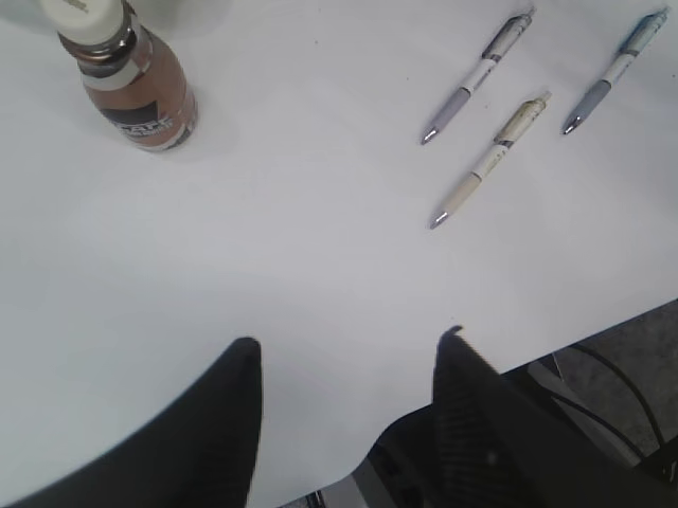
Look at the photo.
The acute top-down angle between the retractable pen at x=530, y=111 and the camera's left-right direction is 49 deg.
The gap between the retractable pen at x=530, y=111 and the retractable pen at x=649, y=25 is 21 millimeters.
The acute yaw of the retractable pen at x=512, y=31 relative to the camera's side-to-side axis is 51 deg.
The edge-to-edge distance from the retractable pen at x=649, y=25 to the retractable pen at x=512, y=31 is 71 millimeters.
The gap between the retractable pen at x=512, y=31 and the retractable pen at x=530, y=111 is 35 millimeters.
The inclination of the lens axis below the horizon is 83 deg.
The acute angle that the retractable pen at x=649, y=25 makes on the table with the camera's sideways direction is 49 deg.
